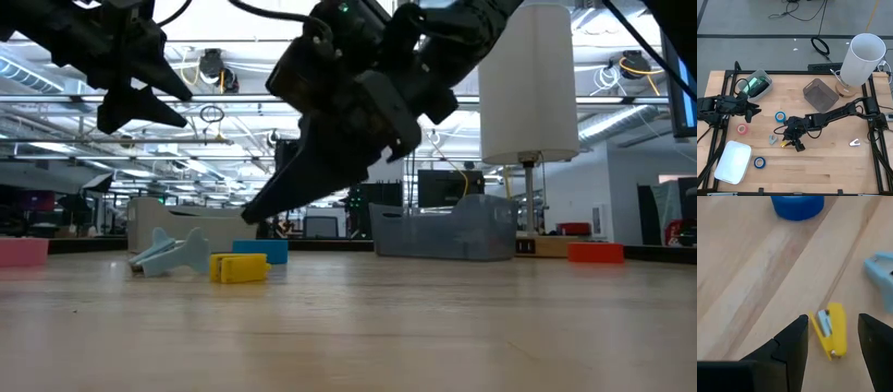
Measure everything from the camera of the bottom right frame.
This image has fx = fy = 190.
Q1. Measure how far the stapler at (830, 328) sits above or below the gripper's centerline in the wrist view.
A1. Down by 0.7 in

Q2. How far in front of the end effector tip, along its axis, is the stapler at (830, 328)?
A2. Approx. 0.8 in

